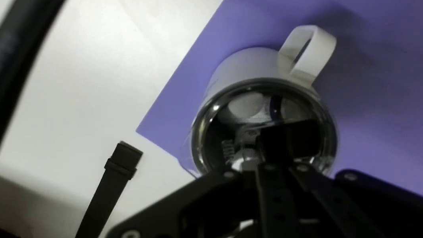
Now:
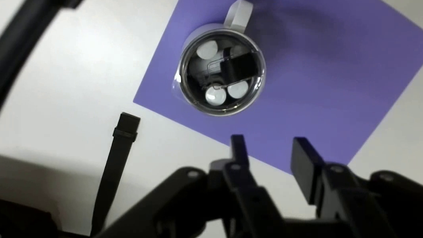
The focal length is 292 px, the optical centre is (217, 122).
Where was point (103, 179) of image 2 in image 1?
[88, 212]
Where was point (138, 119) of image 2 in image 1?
[140, 153]
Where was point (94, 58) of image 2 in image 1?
[93, 68]
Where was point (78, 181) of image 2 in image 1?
[58, 209]
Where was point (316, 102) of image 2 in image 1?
[387, 177]
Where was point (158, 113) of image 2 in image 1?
[166, 151]
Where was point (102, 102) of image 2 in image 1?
[98, 125]
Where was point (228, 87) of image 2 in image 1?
hidden
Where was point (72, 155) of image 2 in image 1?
[54, 179]
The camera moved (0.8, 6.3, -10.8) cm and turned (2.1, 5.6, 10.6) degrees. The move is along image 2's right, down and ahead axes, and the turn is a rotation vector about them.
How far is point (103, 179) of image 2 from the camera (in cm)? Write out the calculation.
Same point in image 1: (88, 212)
Lens distortion: small
Corrected for the turn = (88, 212) rotated by (-2.1, -5.6, -10.6) degrees = (72, 255)
Parallax in y = 255 - 179 = 76 px
Pixels from centre = 255 - 122 = 133 px
Depth = (focal length * move down - pixels from centre * move ahead) / parallax = (292 * 6.3 - 133 * (-10.8)) / 76 = (1839.6 - (-1436.4)) / 76 = 3276 / 76 = 43.1 cm
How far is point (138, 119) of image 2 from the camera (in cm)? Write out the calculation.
Same point in image 1: (140, 153)
Lens distortion: small
Corrected for the turn = (140, 153) rotated by (-2.1, -5.6, -10.6) degrees = (117, 182)
Parallax in y = 182 - 119 = 63 px
Pixels from centre = 182 - 122 = 60 px
Depth = (focal length * move down - pixels from centre * move ahead) / parallax = (292 * 6.3 - 60 * (-10.8)) / 63 = (1839.6 - (-648)) / 63 = 2487.6 / 63 = 39.5 cm
